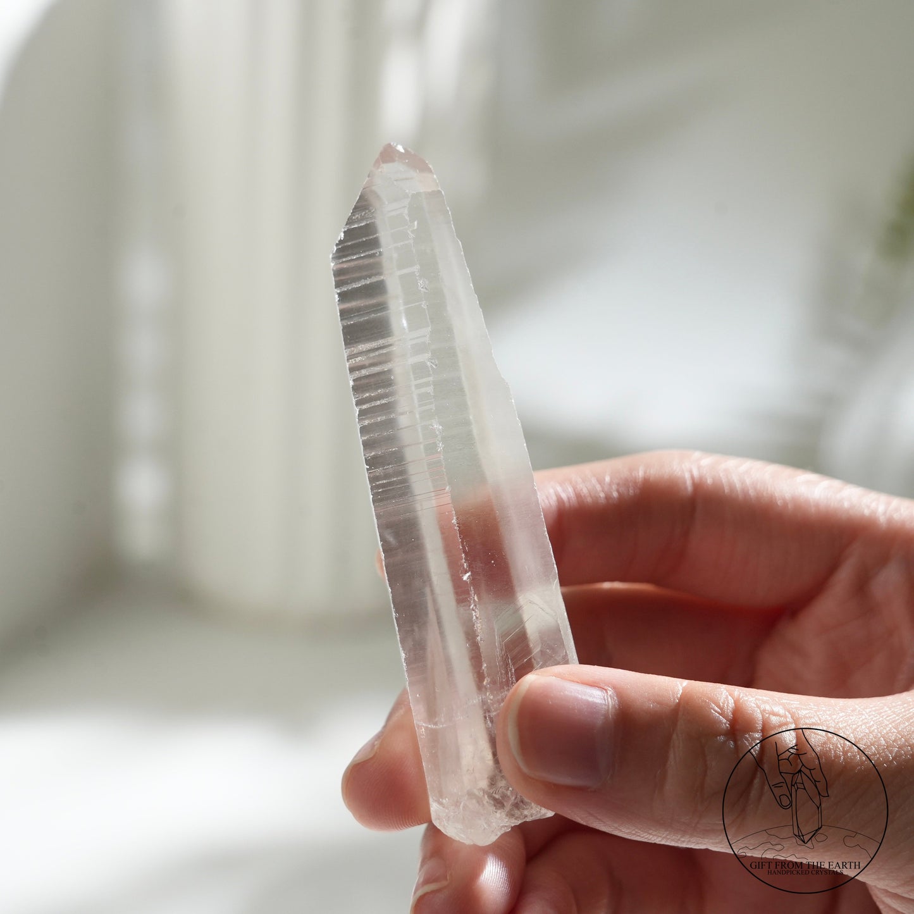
- true width of the clear quartz crystal: 0.019 meters
- the clear quartz crystal actual length: 0.087 meters
